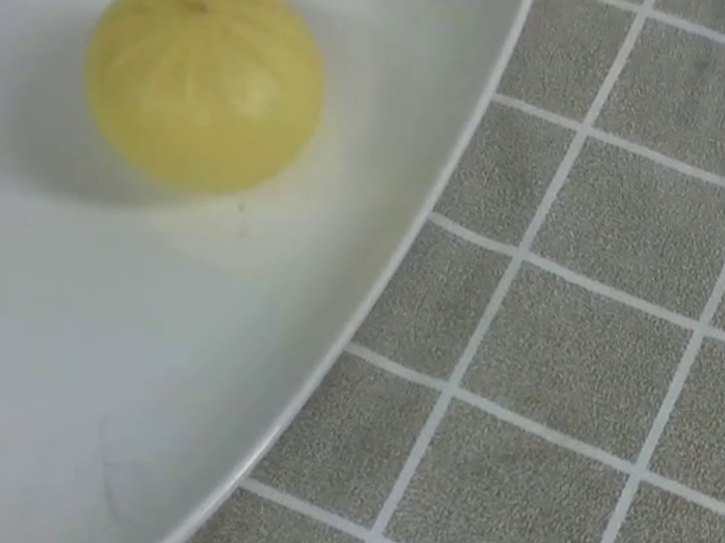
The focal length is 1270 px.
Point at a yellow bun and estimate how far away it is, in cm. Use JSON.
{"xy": [200, 49], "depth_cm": 28.6}
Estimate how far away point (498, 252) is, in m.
0.32
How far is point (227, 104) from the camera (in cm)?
28.8
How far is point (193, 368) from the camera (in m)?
0.30
